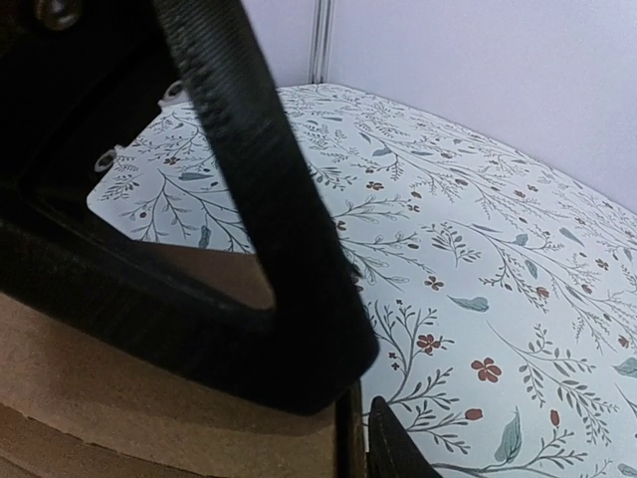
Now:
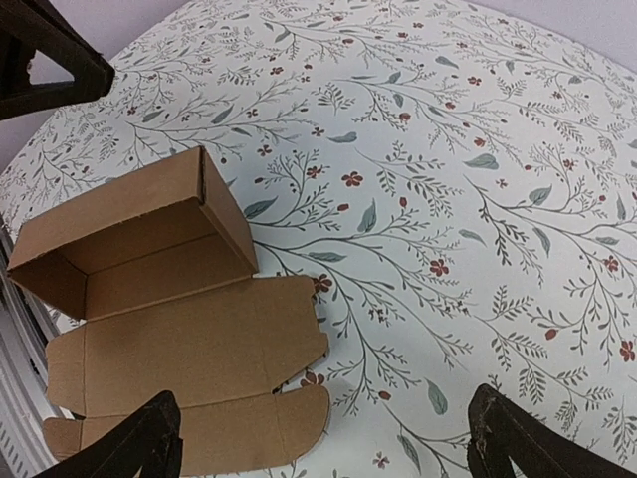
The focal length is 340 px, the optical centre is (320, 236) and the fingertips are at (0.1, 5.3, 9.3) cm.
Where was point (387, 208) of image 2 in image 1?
[535, 426]
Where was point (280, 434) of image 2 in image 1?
out of view
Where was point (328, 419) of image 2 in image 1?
out of view
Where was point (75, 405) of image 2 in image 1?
out of view
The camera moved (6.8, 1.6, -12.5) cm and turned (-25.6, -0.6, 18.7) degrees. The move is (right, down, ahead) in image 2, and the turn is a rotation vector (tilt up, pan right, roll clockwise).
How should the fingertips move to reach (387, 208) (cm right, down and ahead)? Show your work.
In image 1: (535, 426)
Lens distortion: too large to triangulate
Depth by eye ≈ 27.0 cm
Right of the camera = (x - centre x) × depth / focal length = (387 - 320) × 27.0 / 340 = 5.3 cm
Down from the camera = (y - centre y) × depth / focal length = (208 - 236) × 27.0 / 340 = -2.2 cm
Offset = (right, down, depth) - fingertips = (5.3, -2.2, 27.0) - (0.1, 5.3, 9.3) = (5.2, -7.5, 17.7) cm
Is that point where the fingertips would close? no
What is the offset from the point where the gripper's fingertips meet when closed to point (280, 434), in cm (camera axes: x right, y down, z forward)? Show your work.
In image 1: out of view, so can't triangulate
Depth by eye ≈ 18.9 cm
Right of the camera ≈ -2.5 cm
Down from the camera ≈ 12.5 cm
Offset = (right, down, depth) - fingertips = (-2.5, 12.5, 18.9) - (0.1, 5.3, 9.3) = (-2.6, 7.2, 9.6) cm
Is that point where the fingertips would close? no
